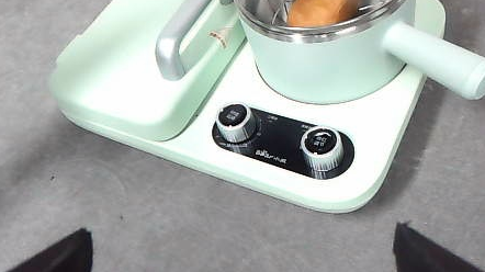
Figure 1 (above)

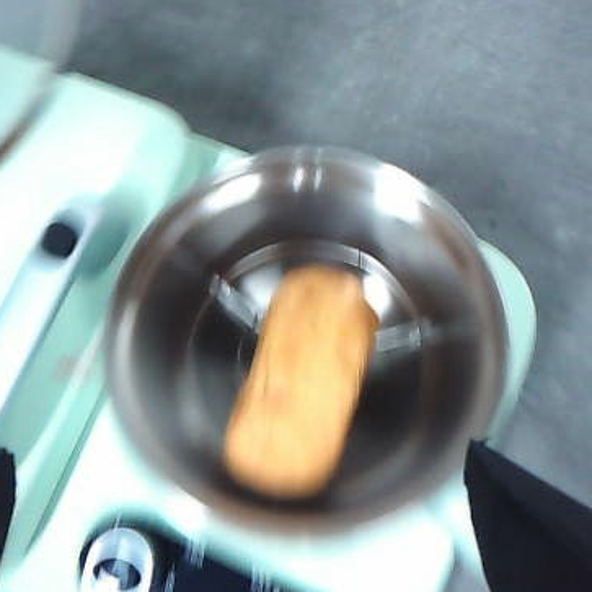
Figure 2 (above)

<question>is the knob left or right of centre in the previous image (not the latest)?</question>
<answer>right</answer>
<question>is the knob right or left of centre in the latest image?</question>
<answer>left</answer>
